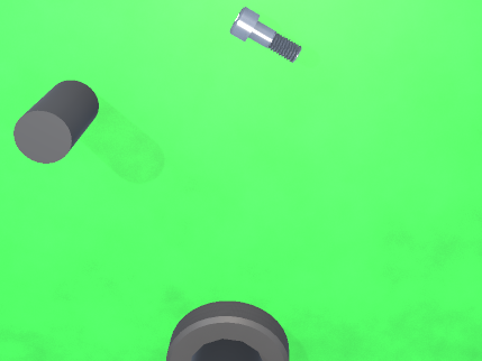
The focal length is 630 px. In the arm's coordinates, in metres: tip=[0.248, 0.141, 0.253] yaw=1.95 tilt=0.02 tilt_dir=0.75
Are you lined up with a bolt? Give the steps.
Bolt: at (263, 35)
Going straight down, the gripper lands at: (270, 34)
Error right in the picture ~ -0.004 m
Error up in the picture ~ 0.001 m
Picture right, in the arm's axes = (cos(yaw), sin(yaw)) = (cos(1.95), sin(1.95)) = (-0.370, 0.929)
Picture up, in the arm's axes = (-sin(yaw), cos(yaw)) = (-0.929, -0.370)
Move = error right * picture right + error up * picture up = -0.004 * (-0.370, 0.929) + 0.001 * (-0.929, -0.370) = (0.001, -0.004) m
New position = tip + move = (0.248, 0.141) + (0.001, -0.004) = (0.249, 0.137) m
Length of the move = sqrt(0.001**2 + (-0.004)**2) = 0.004 m
Lined up (within 0.02 m)? 0.004 < 0.02, so yes
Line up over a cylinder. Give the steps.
Cylinder: at (56, 121)
Going straight down, the gripper lands at: (270, 34)
Error right in the picture ~ -0.119 m
Error up in the picture ~ -0.037 m
Picture right, in the arm's axes = (cos(yaw), sin(yaw)) = (cos(1.95), sin(1.95)) = (-0.370, 0.929)
Picture up, in the arm's axes = (-sin(yaw), cos(yaw)) = (-0.929, -0.370)
Move = error right * picture right + error up * picture up = -0.119 * (-0.370, 0.929) + (-0.037) * (-0.929, -0.370) = (0.078, -0.097) m
New position = tip + move = (0.248, 0.141) + (0.078, -0.097) = (0.326, 0.044) m
Length of the move = sqrt(0.078**2 + (-0.097)**2) = 0.124 m
Lined up to begin with (within 0.02 m)? 0.124 >= 0.02, so no
